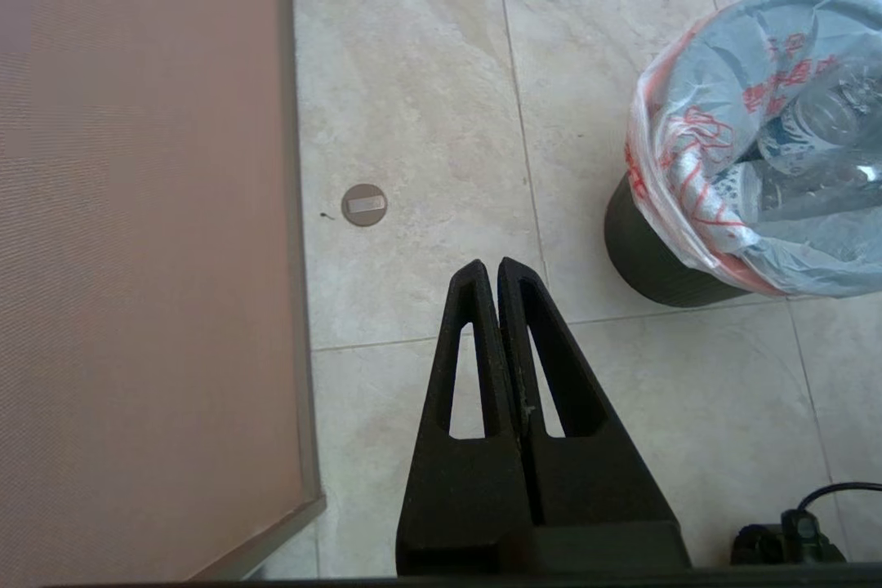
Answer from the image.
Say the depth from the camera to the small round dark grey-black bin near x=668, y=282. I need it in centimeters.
58.5 centimeters

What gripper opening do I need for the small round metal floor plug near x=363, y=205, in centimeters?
5.9 centimeters

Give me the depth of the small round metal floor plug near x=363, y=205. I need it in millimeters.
702 millimeters

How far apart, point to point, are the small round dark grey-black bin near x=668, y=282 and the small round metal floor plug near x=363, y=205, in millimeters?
387 millimeters

